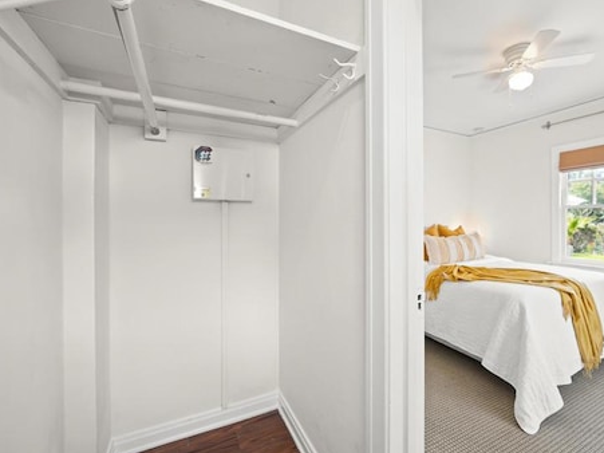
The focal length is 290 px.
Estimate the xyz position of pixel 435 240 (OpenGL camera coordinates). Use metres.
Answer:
(1.59, -0.16, -3.17)

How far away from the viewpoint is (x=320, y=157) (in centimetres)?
136

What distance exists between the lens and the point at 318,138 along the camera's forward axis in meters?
1.39

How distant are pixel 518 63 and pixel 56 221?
3140mm

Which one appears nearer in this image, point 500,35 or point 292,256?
point 292,256

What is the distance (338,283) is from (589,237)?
3851 millimetres

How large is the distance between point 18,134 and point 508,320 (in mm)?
2520

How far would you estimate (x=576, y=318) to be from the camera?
5.64 ft

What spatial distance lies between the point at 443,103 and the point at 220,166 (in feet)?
9.36

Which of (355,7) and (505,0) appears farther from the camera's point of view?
(505,0)

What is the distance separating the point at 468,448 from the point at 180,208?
202cm

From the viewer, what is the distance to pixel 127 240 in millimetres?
1677

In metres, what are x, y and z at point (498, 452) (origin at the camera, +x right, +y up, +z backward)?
(1.04, -1.18, -1.35)

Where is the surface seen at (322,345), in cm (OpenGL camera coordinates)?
(11, -55, -135)

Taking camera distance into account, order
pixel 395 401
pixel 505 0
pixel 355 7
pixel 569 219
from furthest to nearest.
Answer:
pixel 569 219
pixel 505 0
pixel 355 7
pixel 395 401

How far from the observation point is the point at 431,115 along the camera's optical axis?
142 inches

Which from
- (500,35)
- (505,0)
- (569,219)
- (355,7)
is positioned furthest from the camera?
(569,219)

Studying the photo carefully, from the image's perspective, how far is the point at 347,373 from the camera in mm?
1127

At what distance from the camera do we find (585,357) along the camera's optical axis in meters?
1.69

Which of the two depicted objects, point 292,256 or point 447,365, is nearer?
point 292,256

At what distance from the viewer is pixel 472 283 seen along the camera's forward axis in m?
2.19

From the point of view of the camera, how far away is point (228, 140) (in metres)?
1.83

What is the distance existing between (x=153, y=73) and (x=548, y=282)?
9.22ft
